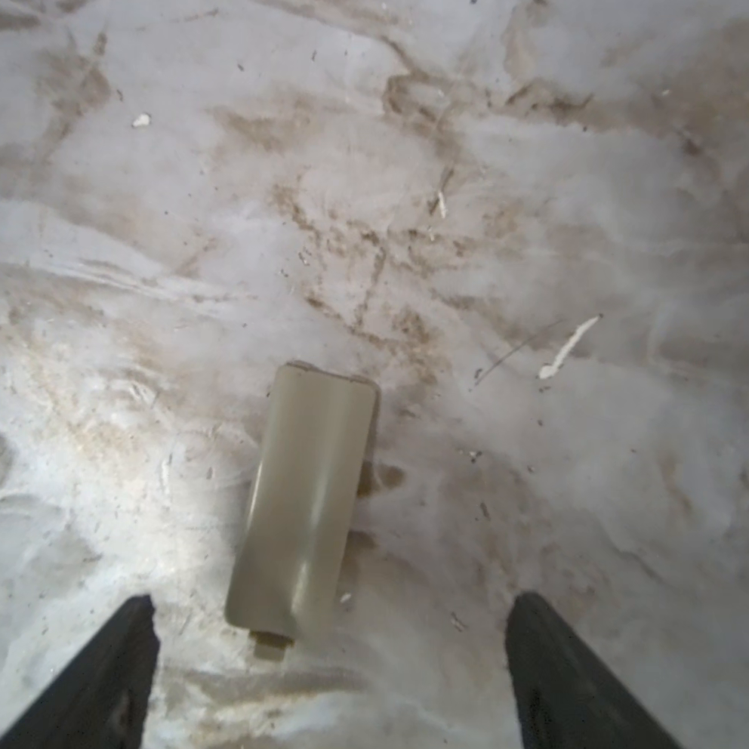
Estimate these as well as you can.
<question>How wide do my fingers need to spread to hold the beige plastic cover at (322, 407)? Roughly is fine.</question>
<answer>Around 1 inch</answer>
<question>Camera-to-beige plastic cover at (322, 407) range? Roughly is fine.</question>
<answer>Around 5 inches</answer>
